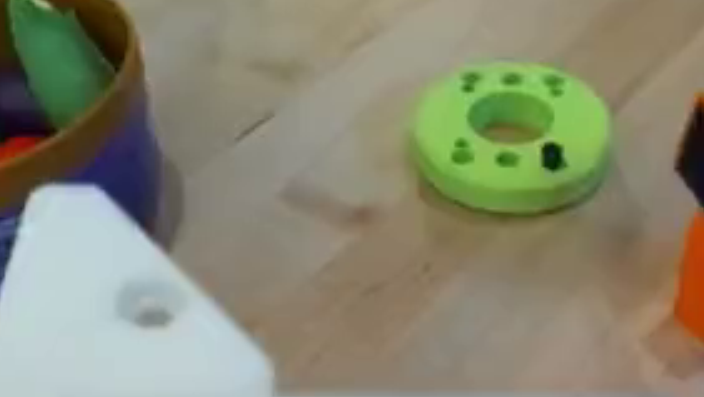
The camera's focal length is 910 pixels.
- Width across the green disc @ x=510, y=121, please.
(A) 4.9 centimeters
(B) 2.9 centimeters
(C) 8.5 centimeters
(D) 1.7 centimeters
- (C) 8.5 centimeters
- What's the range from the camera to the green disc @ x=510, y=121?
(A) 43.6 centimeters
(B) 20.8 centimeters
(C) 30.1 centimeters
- (A) 43.6 centimeters
